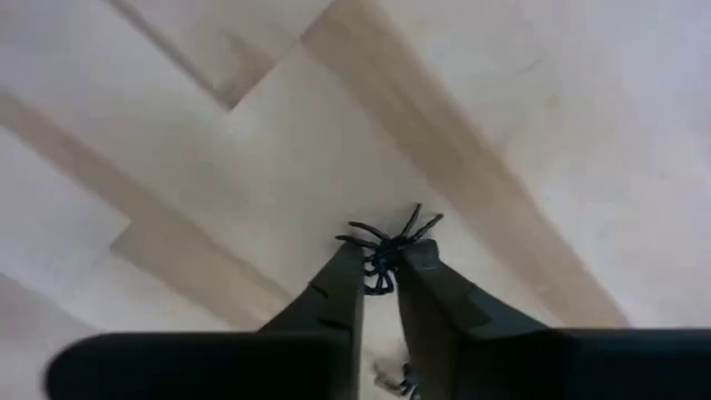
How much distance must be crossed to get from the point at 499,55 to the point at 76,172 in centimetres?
11.4

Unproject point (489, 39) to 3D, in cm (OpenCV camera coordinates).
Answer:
(3.3, -3.8, 8.7)

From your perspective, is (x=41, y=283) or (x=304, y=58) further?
(x=41, y=283)

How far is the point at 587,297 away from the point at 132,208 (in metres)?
0.145

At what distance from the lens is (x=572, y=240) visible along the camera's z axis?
111 mm

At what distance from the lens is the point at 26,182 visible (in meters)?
0.097

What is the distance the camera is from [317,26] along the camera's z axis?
8.4 centimetres

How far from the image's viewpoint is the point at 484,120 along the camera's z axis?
3.73 inches

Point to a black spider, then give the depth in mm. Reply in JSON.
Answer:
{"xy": [386, 250], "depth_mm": 108}

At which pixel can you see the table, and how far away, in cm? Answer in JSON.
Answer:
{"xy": [533, 132], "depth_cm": 9.7}

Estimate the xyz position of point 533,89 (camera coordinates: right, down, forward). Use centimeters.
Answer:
(4.6, -2.7, 9.2)

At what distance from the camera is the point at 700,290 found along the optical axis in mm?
121

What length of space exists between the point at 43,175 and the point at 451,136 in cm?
11.0

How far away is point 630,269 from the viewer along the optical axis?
11.6 centimetres

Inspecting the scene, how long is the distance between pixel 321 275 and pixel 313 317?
0.73 inches

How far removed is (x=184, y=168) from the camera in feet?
0.318

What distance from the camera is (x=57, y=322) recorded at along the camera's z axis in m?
0.117
